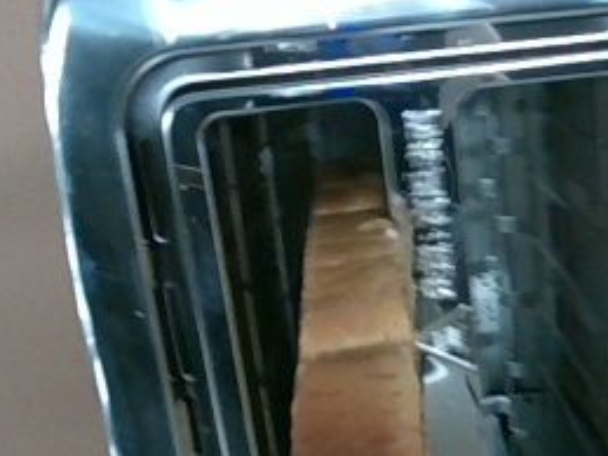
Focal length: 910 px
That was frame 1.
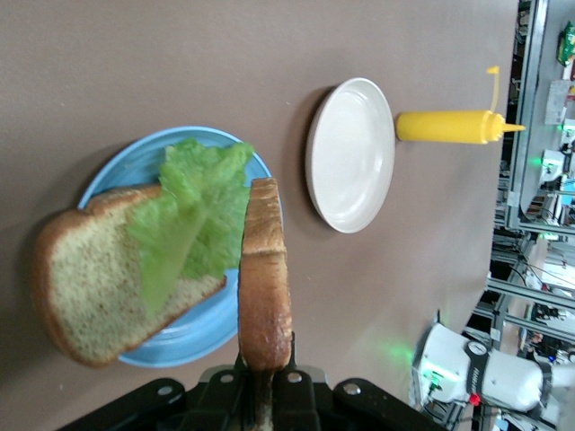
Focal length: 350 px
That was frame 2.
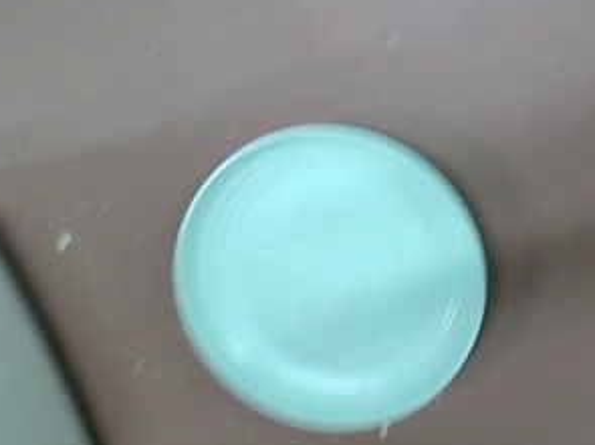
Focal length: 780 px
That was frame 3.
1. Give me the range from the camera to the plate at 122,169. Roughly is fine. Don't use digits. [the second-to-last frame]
Two hundred forty-eight millimetres
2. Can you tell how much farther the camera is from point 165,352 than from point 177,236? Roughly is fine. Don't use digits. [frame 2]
Fifty-seven millimetres
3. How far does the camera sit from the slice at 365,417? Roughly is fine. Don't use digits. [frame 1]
One hundred twenty-seven millimetres
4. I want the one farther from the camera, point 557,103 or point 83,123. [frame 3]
Point 83,123
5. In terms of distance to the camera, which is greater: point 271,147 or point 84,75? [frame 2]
Point 271,147
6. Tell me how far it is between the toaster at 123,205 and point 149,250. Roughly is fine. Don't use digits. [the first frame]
Ten millimetres
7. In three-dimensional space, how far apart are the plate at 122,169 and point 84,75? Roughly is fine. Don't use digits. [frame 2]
Sixty-six millimetres
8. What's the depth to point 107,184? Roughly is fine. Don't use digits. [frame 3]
Five hundred forty-four millimetres
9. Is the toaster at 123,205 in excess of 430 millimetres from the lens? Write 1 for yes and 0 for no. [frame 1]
0
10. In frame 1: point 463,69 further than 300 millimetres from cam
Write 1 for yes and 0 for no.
0
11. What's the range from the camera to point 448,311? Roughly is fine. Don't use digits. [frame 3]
Four hundred ninety-five millimetres
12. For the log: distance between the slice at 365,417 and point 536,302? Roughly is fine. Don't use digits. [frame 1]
Ninety-five millimetres
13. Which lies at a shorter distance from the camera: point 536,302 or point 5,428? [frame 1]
Point 536,302
